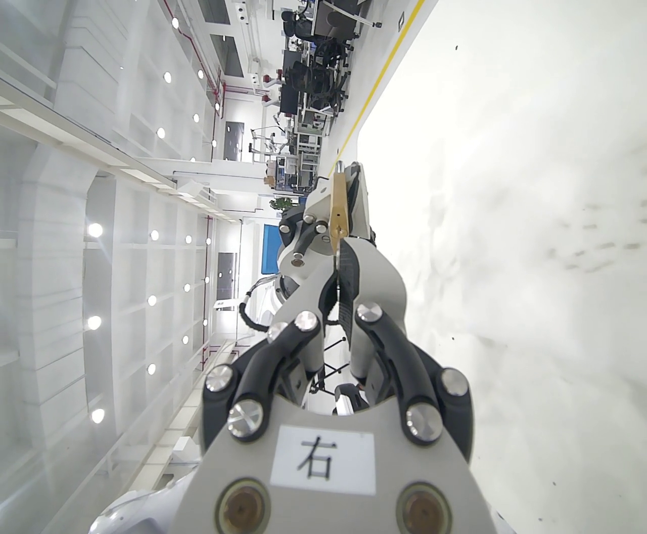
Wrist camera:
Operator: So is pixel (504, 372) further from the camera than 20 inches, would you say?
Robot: no
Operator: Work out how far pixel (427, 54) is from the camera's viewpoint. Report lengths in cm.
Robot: 32.7 centimeters
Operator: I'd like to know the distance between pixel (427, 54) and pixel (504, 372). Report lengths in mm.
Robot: 408 millimeters
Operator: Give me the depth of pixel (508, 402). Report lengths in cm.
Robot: 20.4 centimeters
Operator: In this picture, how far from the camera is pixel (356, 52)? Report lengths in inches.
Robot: 135.0 inches
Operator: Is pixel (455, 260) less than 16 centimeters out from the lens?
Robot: no
